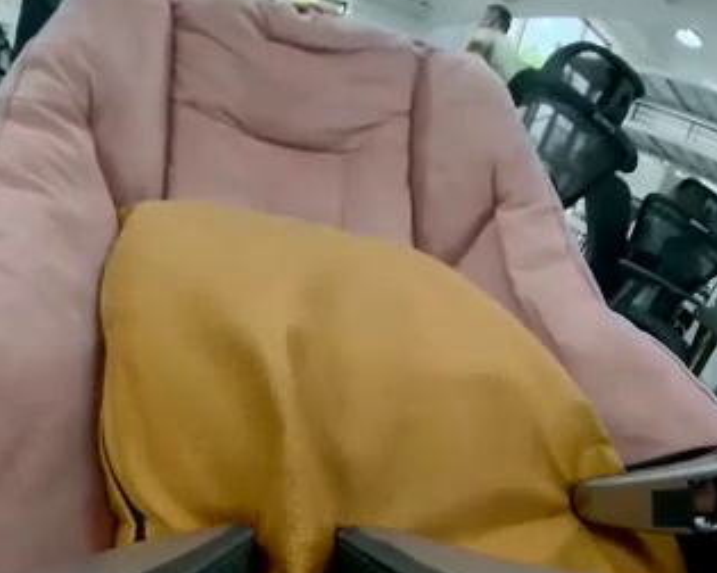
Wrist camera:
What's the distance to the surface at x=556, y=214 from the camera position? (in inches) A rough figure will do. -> Looking through the camera, the surface at x=556, y=214 is about 17 inches away.
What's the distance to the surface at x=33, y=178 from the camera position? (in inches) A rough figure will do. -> Looking through the camera, the surface at x=33, y=178 is about 7 inches away.
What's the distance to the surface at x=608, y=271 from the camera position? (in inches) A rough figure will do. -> Looking through the camera, the surface at x=608, y=271 is about 53 inches away.
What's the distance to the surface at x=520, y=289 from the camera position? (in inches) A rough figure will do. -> Looking through the camera, the surface at x=520, y=289 is about 15 inches away.
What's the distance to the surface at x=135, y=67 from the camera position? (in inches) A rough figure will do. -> Looking through the camera, the surface at x=135, y=67 is about 11 inches away.
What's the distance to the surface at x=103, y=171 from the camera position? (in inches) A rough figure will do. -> Looking through the camera, the surface at x=103, y=171 is about 10 inches away.
